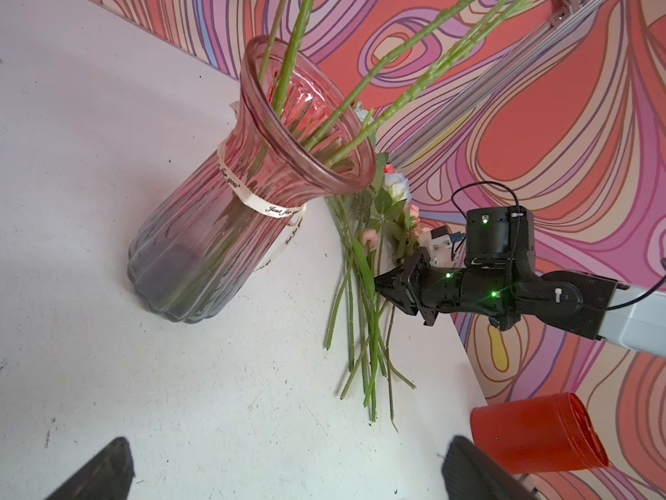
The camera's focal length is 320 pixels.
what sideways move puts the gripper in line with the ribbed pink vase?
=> left by 6.0 cm
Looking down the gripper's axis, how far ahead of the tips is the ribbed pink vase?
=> 15.6 cm
